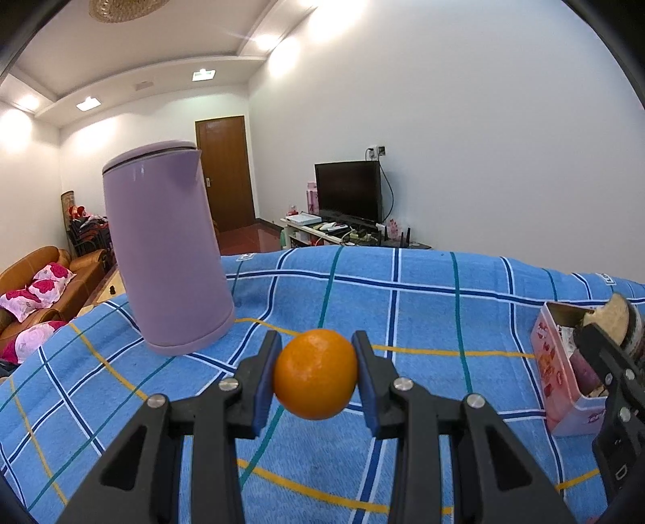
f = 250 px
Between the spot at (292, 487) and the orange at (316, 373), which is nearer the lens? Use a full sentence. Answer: In the comparison between the orange at (316, 373) and the spot at (292, 487), the closer to the camera is the orange at (316, 373).
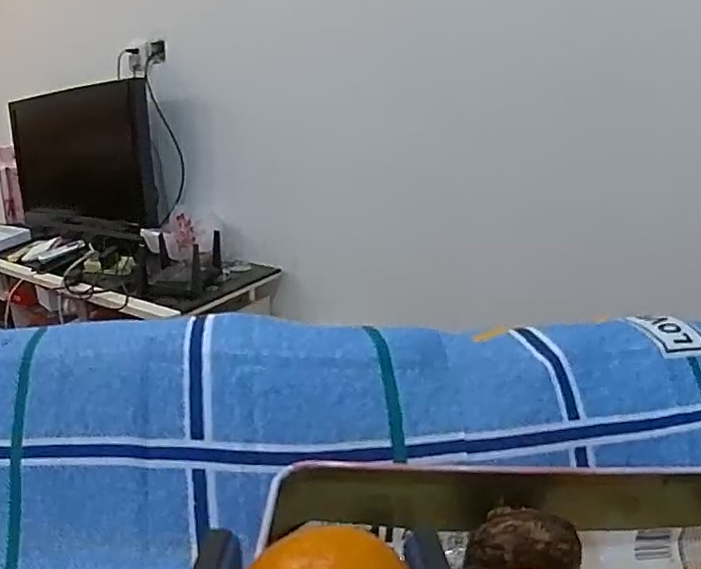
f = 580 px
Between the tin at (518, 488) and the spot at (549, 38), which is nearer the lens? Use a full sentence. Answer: In the comparison between the spot at (549, 38) and the tin at (518, 488), the closer to the camera is the tin at (518, 488).
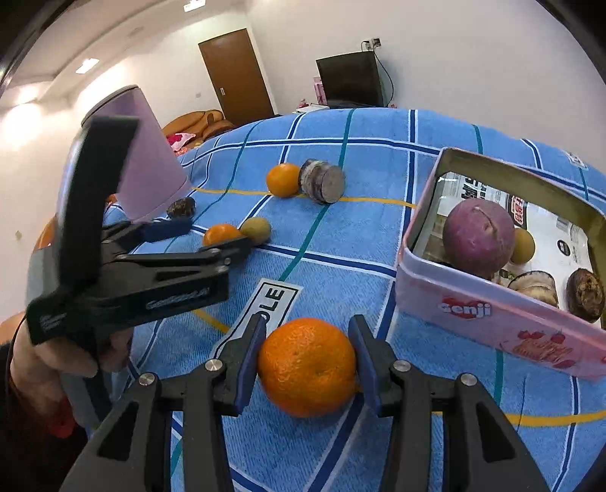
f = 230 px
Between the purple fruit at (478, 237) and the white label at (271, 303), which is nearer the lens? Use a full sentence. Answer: In the comparison between the white label at (271, 303) and the purple fruit at (478, 237), the closer to the camera is the purple fruit.
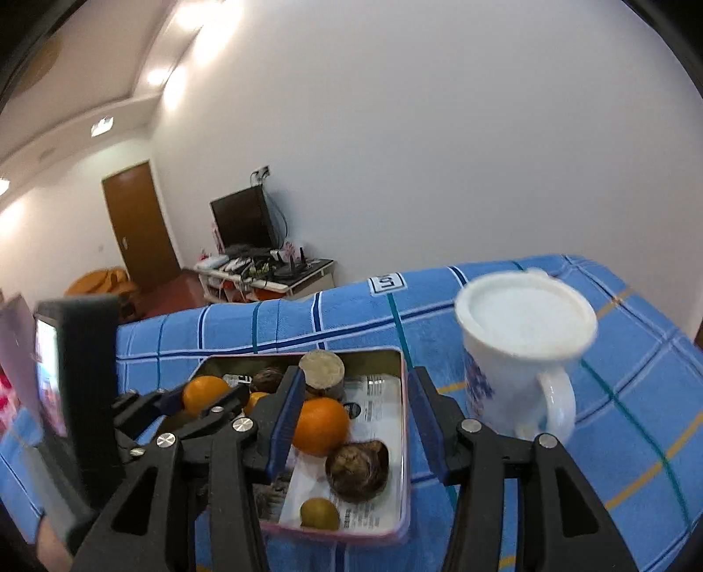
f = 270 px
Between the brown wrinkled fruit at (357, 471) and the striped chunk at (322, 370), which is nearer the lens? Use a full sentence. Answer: In the comparison between the striped chunk at (322, 370) and the brown wrinkled fruit at (357, 471), the closer to the camera is the brown wrinkled fruit.
